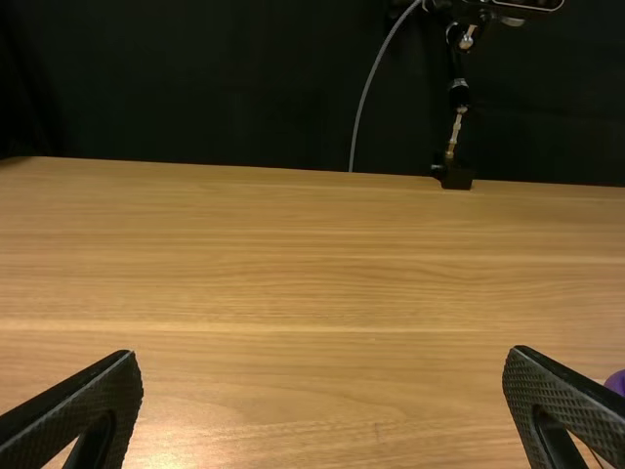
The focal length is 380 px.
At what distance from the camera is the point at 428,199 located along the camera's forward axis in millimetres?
551

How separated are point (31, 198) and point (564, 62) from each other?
0.845 m

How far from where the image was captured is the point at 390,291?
1.184 ft

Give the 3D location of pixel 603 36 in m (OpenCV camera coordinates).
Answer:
(0.488, -0.333, 0.643)

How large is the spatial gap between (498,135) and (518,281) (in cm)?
42.8

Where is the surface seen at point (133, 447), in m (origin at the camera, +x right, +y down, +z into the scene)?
(-0.104, 0.123, 0.216)

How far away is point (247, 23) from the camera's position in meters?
0.575

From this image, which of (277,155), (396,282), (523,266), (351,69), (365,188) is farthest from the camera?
(277,155)

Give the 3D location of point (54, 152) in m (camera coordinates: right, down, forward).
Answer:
(-0.449, -0.136, 0.648)

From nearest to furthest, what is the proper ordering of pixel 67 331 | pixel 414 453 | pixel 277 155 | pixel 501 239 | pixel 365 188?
1. pixel 414 453
2. pixel 67 331
3. pixel 501 239
4. pixel 365 188
5. pixel 277 155

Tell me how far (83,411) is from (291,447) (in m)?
0.189

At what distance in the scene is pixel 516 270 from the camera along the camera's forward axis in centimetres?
41.0

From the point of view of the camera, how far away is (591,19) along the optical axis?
62.9 cm

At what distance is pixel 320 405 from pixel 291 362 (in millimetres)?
41

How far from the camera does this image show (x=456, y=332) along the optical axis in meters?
0.319

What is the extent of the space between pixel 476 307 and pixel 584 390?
0.307 m

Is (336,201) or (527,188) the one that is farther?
(527,188)

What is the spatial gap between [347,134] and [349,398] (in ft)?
1.640

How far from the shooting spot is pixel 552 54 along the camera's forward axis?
0.653 metres

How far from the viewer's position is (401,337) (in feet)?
1.015

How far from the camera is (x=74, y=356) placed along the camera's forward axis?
0.267 meters

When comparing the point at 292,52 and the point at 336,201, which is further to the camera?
the point at 292,52

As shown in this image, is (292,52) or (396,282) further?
(292,52)
